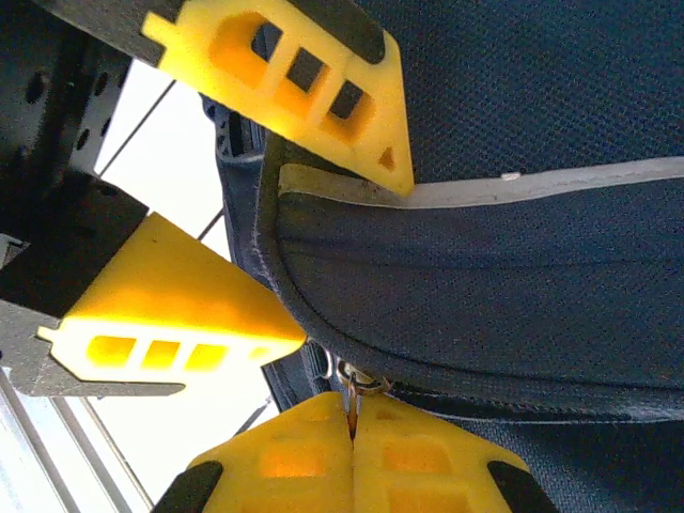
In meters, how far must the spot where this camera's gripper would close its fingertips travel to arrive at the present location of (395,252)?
0.04

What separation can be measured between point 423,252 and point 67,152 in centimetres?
8.9

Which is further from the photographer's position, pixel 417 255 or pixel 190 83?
pixel 417 255

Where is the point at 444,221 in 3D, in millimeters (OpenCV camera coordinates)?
(24, -9, 98)

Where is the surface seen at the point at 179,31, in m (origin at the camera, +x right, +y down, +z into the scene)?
(-0.024, -0.035, 0.063)

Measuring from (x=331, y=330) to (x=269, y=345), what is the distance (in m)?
0.04

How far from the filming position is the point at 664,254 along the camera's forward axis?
87mm

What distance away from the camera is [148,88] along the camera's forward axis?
0.956 ft

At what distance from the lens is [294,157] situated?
10.6 centimetres

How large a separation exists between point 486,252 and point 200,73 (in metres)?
0.07

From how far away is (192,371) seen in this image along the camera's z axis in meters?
0.11

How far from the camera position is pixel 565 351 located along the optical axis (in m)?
0.08

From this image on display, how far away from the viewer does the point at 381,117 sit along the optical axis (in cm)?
8.6

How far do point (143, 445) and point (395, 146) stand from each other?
0.777 ft

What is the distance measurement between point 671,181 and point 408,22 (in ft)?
0.24

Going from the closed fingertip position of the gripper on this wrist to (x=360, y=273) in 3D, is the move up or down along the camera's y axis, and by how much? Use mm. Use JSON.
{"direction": "up", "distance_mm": 32}

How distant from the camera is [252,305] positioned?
12.2cm

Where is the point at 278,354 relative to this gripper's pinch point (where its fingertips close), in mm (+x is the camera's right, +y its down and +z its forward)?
(-20, -8, 28)

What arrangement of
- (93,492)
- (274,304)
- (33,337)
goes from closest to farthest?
(33,337), (274,304), (93,492)

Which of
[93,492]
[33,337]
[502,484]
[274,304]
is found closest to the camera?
[502,484]

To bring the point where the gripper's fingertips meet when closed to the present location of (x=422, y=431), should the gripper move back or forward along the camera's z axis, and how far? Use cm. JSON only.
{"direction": "back", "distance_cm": 2.2}

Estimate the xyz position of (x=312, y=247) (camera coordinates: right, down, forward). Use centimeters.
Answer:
(-0.7, -0.3, 9.9)

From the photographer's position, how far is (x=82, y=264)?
0.10 metres

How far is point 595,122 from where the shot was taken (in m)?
0.10

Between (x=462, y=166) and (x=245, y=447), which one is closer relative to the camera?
(x=245, y=447)

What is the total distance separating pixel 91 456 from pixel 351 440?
0.840 ft

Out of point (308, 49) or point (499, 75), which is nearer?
point (308, 49)
